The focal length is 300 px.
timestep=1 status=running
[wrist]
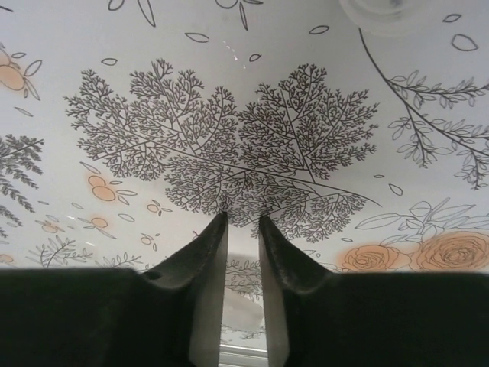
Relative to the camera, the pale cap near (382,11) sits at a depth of 8.7 centimeters.
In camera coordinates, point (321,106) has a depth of 10.8 centimeters.
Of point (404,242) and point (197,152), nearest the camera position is point (197,152).
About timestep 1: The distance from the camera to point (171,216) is 15.3 centimeters.
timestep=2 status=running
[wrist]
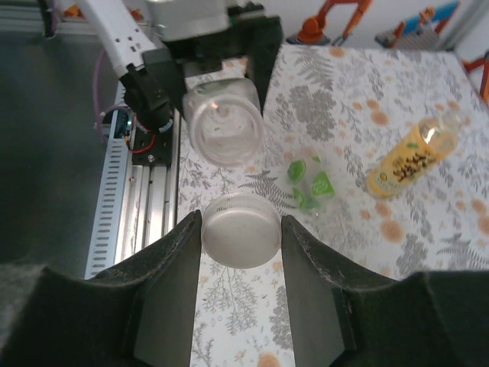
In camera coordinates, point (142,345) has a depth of 6.8 centimeters.
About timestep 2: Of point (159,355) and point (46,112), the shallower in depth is point (159,355).
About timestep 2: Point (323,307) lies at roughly 7.1 centimeters from the camera.
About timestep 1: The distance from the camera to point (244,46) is 9.7 centimeters.
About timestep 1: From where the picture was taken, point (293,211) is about 14.3 centimeters away.
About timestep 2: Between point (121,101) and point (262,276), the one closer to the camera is point (262,276).
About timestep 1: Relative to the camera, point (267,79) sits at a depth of 10.3 centimeters.
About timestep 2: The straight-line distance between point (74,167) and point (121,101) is 16.8 centimeters.
